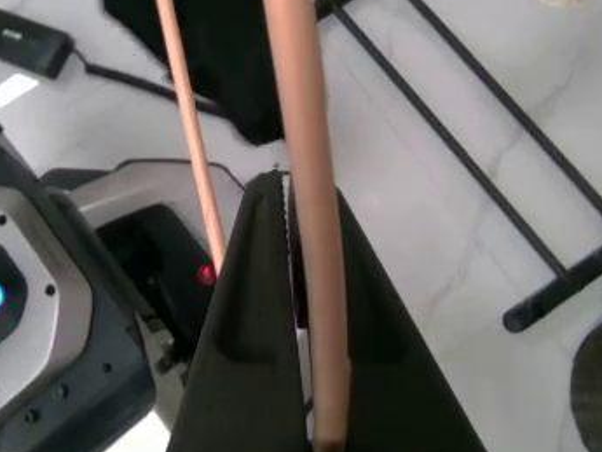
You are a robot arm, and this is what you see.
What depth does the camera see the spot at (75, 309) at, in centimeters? 36.5 centimeters
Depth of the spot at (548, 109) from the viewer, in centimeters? 115.6 centimeters
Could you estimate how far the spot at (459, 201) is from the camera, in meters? 1.116 meters
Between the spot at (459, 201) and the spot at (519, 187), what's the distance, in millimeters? 116 millimeters
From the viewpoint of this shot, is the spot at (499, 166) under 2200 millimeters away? yes
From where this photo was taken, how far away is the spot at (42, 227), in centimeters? 37.8 centimeters
